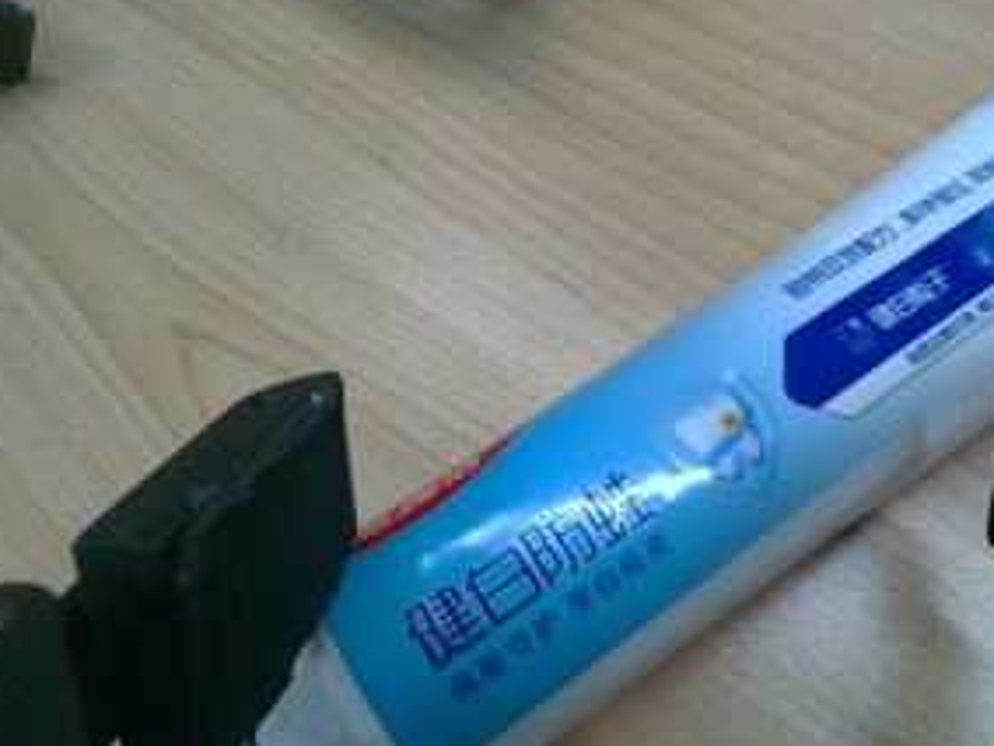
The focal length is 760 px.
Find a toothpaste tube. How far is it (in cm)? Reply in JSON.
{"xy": [530, 583], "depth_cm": 9.3}
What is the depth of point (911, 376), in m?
0.106
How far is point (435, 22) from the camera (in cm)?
19.5
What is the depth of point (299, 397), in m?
0.081
